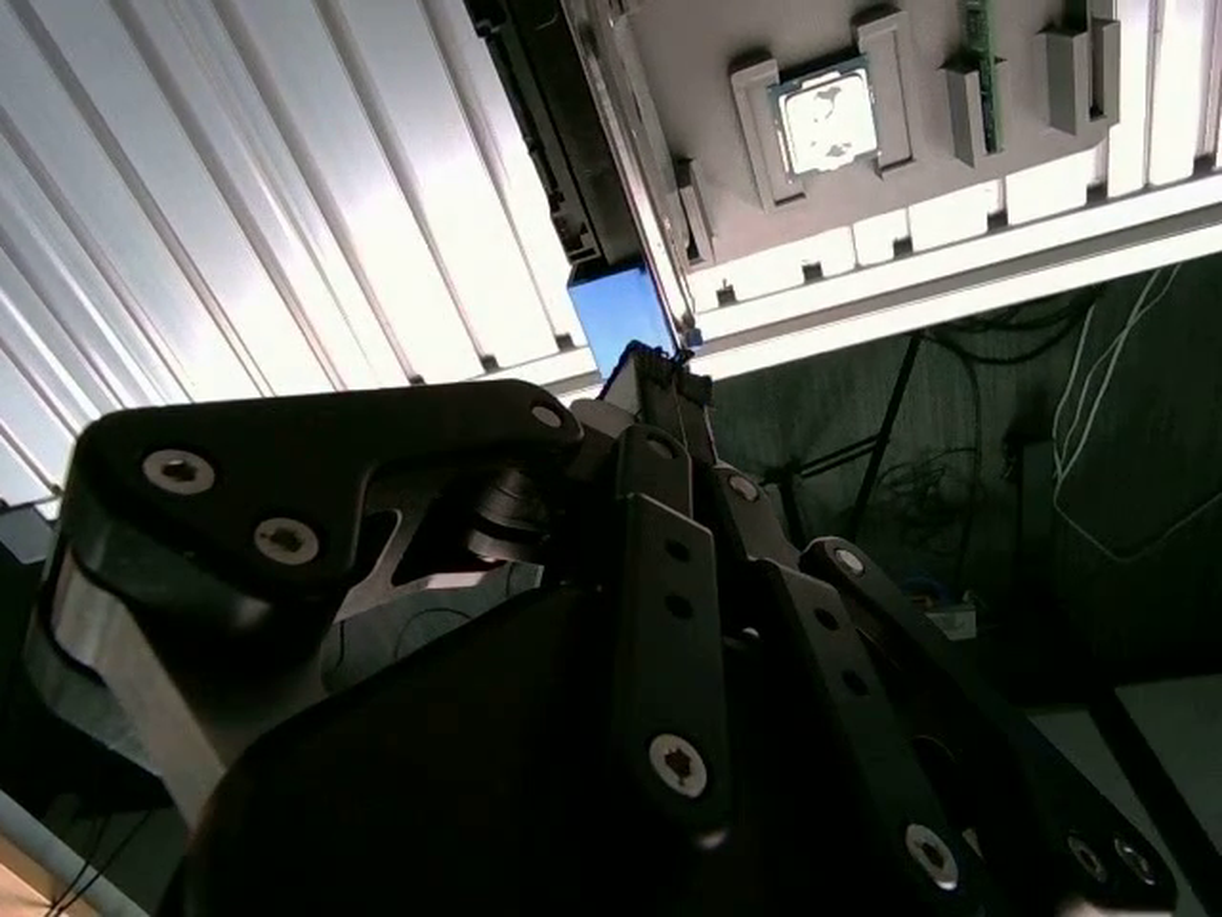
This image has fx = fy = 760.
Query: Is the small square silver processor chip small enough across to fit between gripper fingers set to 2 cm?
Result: no
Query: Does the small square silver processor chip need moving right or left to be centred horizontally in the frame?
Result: left
